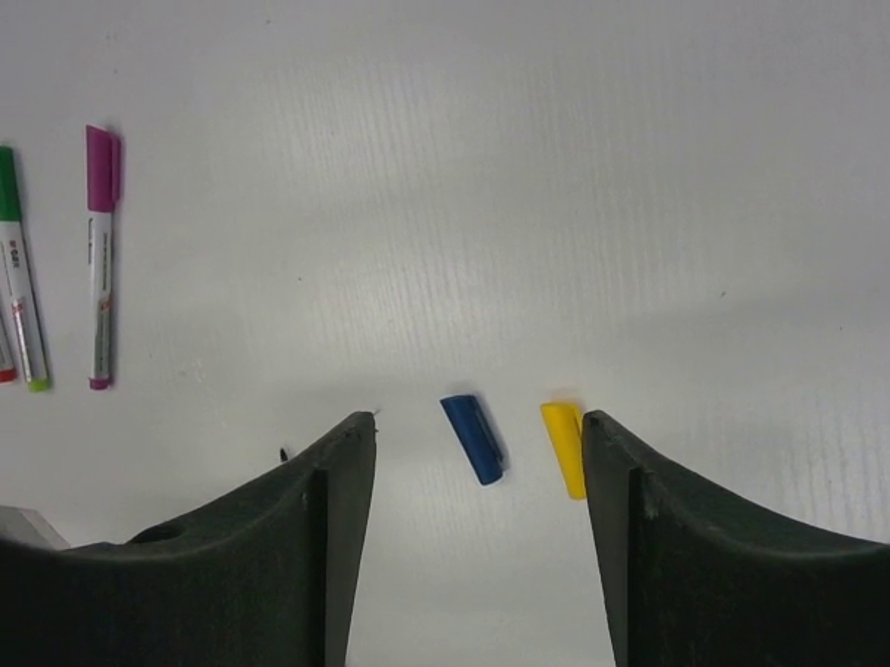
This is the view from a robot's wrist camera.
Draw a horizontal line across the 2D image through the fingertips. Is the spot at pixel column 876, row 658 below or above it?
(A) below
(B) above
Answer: A
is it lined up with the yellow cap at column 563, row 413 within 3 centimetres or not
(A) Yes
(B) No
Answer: B
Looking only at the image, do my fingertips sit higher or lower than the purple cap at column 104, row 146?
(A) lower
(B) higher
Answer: A
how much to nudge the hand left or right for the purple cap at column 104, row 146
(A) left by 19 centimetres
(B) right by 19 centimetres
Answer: A
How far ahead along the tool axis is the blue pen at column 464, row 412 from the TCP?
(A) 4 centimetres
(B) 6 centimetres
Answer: B
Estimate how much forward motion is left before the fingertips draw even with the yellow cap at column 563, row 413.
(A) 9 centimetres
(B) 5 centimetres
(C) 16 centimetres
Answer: B
